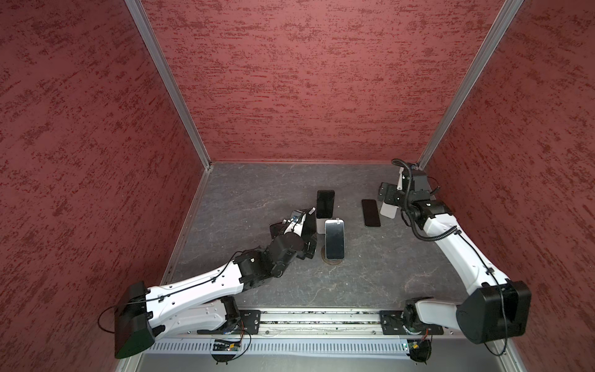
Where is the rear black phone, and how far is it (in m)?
(325, 202), 1.094 m
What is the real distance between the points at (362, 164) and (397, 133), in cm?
23.8
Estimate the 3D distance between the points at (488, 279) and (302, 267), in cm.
59.3
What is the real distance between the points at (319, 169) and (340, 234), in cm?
45.9
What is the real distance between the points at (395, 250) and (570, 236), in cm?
48.6
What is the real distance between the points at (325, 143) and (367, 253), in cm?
56.9
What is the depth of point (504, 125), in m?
0.758
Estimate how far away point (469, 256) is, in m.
0.462
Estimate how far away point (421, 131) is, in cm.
111.2
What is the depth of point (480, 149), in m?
0.866
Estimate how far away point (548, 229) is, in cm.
61.9
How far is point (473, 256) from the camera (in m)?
0.461
